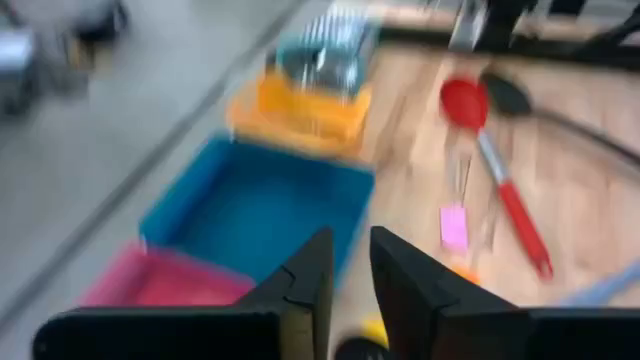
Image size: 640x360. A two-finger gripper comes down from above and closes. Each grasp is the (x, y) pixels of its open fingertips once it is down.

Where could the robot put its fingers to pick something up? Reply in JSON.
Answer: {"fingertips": [[225, 305], [247, 261]]}

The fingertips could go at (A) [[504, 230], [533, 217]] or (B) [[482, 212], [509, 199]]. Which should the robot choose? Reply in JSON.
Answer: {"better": "A", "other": "finger_hits_object"}

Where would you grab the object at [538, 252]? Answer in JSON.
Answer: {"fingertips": [[488, 205], [527, 196]]}

